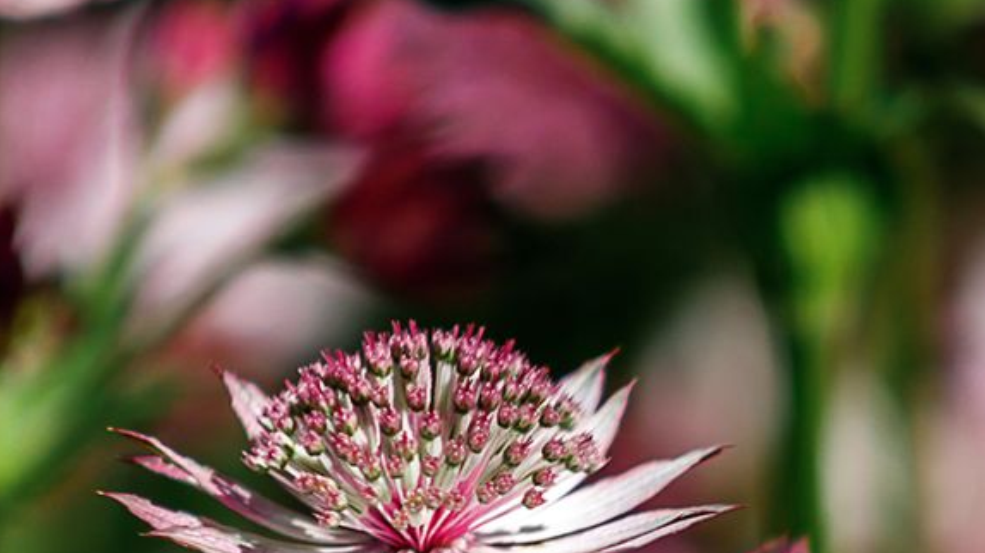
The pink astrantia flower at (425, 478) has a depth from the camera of 8 in.
